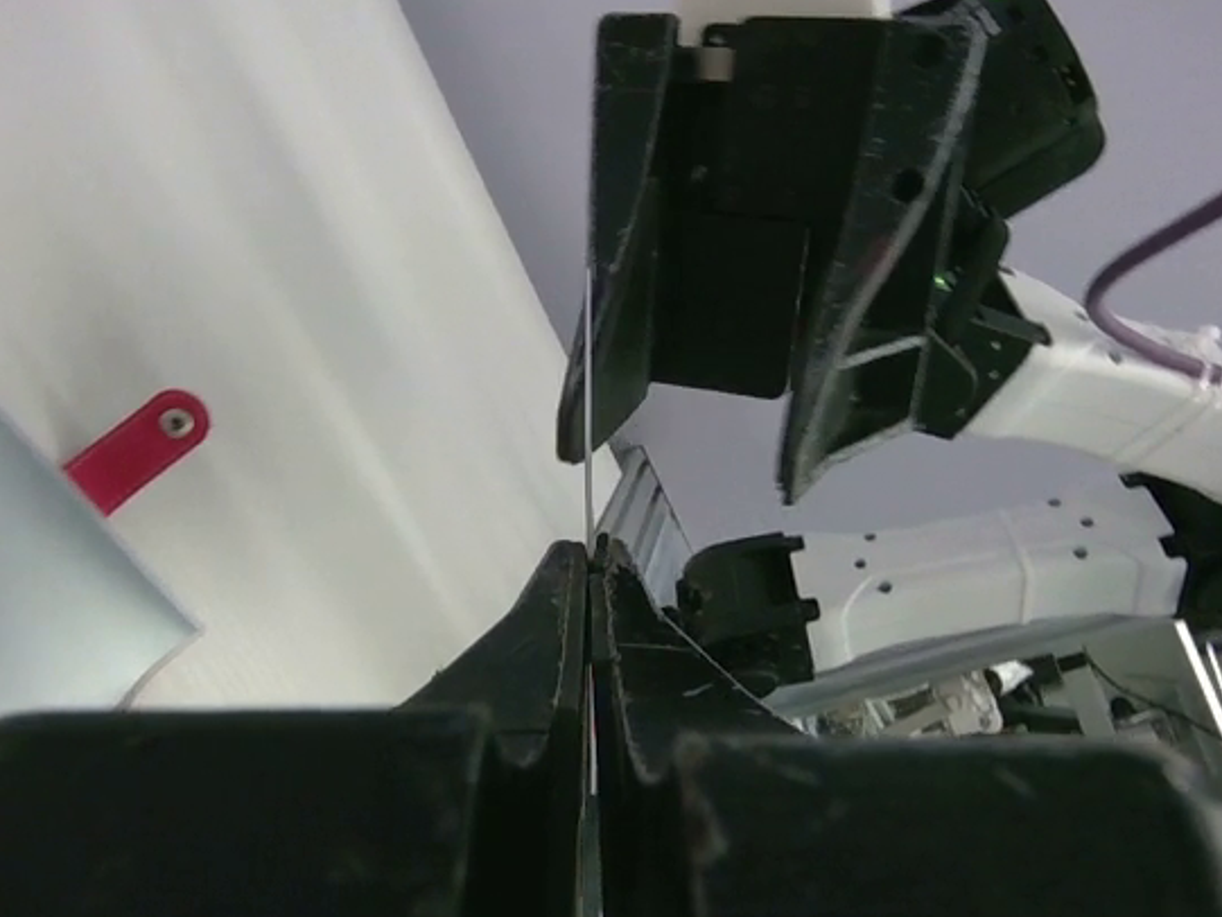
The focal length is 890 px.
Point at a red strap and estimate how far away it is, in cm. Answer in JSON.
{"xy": [170, 423], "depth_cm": 29.4}
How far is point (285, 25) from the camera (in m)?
0.516
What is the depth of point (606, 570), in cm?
12.5
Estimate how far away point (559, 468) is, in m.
0.661
